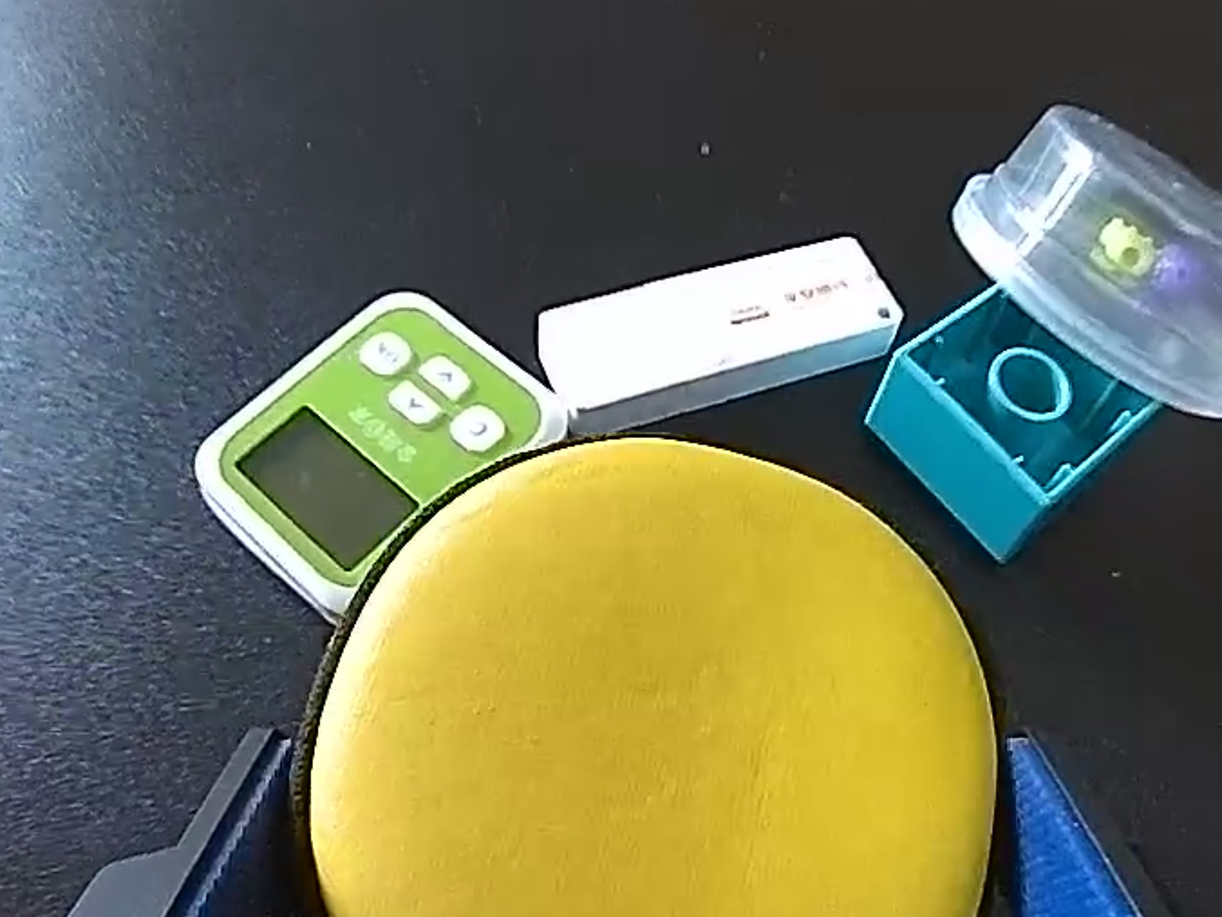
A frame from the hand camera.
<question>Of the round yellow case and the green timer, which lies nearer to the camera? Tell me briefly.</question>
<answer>The round yellow case sits closer.</answer>
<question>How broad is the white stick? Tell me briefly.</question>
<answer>My estimate is 2.2cm.</answer>
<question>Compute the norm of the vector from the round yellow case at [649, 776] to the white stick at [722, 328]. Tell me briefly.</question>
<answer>Around 8.7cm.</answer>
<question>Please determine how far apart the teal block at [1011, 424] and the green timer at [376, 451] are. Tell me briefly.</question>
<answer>Estimated: 9.1cm.</answer>
